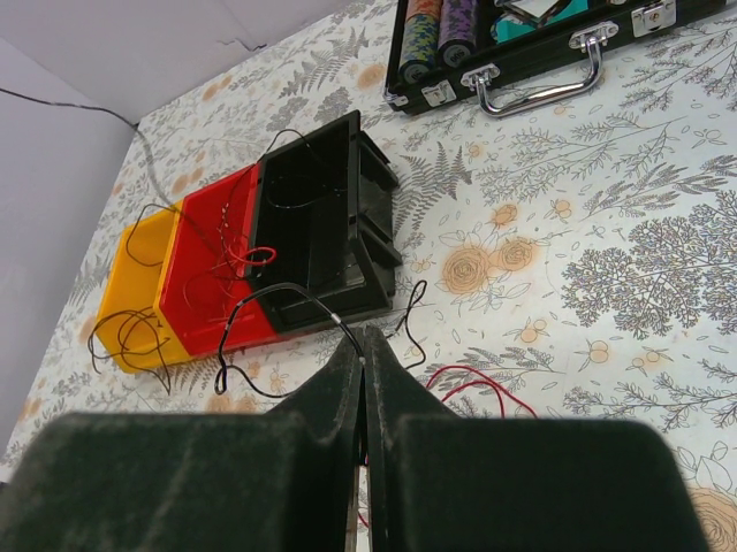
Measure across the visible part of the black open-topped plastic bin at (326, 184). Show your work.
Actual size ≈ 12.9 cm
Opposite edges: (257, 202), (390, 221)
Size in pixels = √((390 - 257)² + (221 - 202)²) = 134 px
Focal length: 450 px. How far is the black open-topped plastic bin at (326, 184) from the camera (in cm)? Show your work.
Depth = focal length · actual size / size in pixels = 450 · 12.9 / 134 = 43.3 cm
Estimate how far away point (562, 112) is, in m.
0.38
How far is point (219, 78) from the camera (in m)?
0.81
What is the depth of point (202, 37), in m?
0.76
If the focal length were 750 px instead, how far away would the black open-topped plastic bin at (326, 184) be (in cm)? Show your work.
Depth = focal length · actual size / size in pixels = 750 · 12.9 / 134 = 72.2 cm
